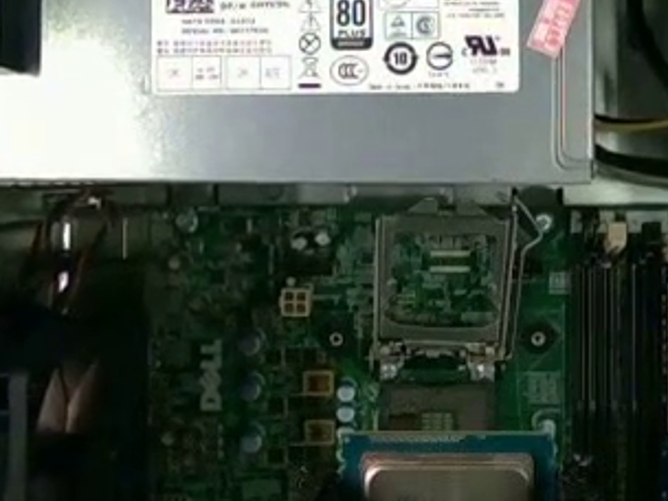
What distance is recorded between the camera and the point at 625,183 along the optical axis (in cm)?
32.4

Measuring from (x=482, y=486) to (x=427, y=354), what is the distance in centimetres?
16.6

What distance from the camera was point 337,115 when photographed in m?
0.182

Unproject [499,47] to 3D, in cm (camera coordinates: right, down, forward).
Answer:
(3.5, -4.3, 17.8)

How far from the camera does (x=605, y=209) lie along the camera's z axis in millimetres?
320

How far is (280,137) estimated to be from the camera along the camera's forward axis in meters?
0.183

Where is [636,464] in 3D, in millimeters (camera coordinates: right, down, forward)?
(111, 78, 319)

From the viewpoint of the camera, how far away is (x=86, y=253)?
287mm

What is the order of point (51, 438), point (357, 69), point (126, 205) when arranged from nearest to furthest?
point (357, 69)
point (51, 438)
point (126, 205)

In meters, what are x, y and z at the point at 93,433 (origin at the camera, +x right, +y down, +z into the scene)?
(-0.064, 0.048, 0.243)

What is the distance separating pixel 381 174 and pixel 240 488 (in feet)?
0.623

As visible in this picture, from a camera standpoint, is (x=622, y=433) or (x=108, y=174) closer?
(x=108, y=174)

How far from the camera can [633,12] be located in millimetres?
321

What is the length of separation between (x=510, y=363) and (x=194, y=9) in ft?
0.641

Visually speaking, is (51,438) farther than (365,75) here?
Yes

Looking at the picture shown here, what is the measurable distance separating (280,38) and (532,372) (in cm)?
19.0

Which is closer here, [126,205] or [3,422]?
[3,422]

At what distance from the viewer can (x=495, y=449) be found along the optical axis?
0.514 ft

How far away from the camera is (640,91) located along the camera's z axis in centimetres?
32.4

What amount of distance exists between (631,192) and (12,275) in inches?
8.54

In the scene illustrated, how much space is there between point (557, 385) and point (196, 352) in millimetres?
135

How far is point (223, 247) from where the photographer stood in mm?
329

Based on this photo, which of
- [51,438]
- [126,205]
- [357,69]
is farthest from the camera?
[126,205]
